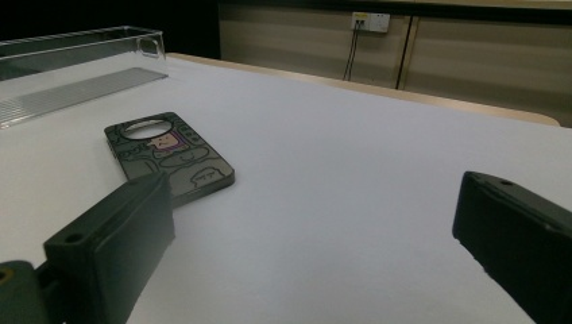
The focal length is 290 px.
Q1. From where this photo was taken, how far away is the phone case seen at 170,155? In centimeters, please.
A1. 26.7 centimeters

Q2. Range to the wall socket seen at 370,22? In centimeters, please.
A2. 137.7 centimeters

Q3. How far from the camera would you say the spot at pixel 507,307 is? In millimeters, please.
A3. 158 millimeters

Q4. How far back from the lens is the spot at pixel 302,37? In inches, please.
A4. 61.2 inches

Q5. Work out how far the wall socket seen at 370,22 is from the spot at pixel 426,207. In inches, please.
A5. 54.1 inches

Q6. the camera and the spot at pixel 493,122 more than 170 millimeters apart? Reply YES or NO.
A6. YES

